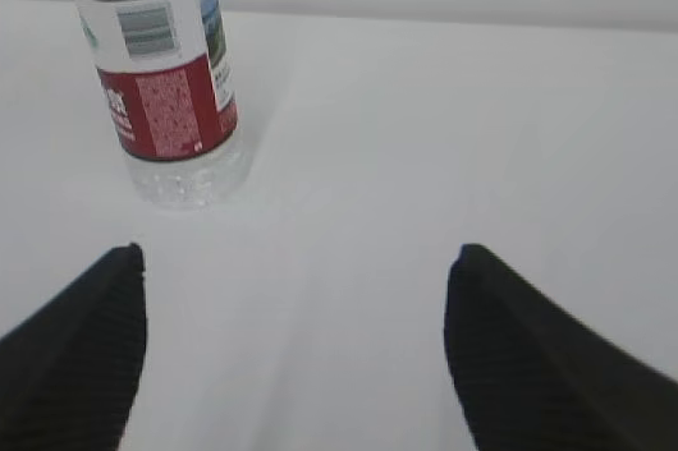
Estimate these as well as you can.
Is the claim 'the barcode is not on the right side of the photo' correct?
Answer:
yes
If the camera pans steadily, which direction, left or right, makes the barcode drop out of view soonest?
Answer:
right
